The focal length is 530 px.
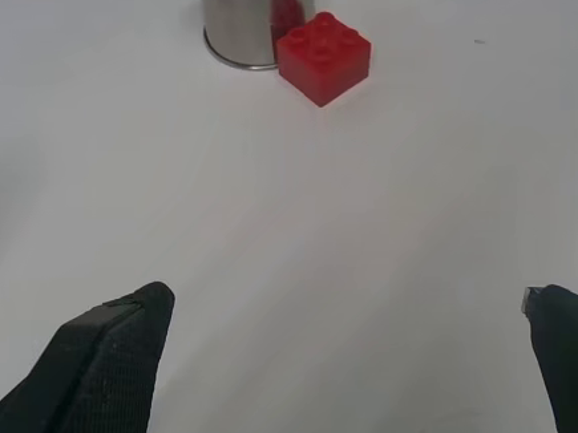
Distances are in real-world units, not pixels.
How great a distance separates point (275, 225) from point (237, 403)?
72 mm

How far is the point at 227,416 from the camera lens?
170mm

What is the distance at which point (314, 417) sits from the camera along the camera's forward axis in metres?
0.170

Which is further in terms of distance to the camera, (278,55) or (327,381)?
(278,55)

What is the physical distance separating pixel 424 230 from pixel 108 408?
0.156 m

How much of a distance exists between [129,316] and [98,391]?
0.056 feet

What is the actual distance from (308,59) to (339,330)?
128mm

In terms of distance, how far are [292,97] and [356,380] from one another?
13.5 centimetres

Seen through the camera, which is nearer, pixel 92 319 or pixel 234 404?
pixel 92 319

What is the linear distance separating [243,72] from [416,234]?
0.119 metres

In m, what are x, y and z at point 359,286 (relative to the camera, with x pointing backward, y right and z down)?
(-0.194, 0.026, 0.026)

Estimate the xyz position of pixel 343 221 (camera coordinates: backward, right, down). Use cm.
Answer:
(-21.0, 2.2, 0.2)

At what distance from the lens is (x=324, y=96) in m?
0.242

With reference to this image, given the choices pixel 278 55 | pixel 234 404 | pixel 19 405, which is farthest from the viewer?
pixel 278 55

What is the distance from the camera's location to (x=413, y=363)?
6.85 inches

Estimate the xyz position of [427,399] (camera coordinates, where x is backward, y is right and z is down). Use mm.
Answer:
(-167, 46, 60)

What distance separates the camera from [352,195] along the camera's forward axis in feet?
0.710

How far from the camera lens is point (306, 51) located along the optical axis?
24.8 cm

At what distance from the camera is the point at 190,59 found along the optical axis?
0.269 metres

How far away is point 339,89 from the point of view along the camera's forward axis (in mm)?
244

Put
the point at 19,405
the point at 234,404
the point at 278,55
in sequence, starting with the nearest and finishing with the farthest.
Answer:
the point at 19,405, the point at 234,404, the point at 278,55

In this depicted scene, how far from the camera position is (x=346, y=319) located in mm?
187

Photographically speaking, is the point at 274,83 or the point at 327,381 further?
the point at 274,83
